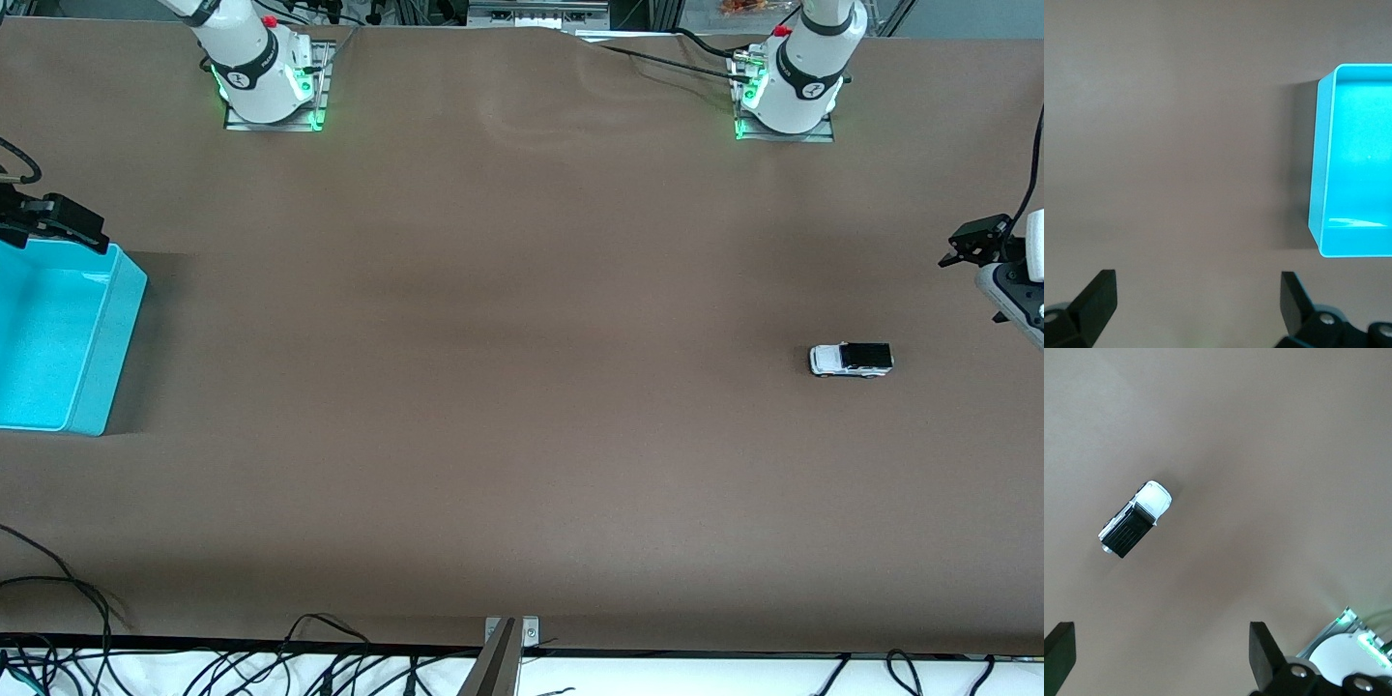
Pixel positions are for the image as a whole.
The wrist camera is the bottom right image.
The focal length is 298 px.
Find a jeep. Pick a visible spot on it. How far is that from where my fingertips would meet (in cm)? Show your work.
Where the fingertips would meet: at (1163, 627), depth ≈ 16.4 cm
Jeep: at (1134, 521), depth ≈ 44.4 cm
Ahead = object depth - fingertip depth = 44.4 - 16.4 = 28.0 cm
Right of the fingertips ≈ -6.0 cm
Down from the fingertips ≈ -5.4 cm
Distance = sqrt(ahead^2 + right^2 + down^2) = sqrt(28.0^2 + (-6.0)^2 + (-5.4)^2) = 29.1 cm
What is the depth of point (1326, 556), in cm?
58.0
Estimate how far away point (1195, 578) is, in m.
0.535
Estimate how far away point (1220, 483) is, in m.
0.503
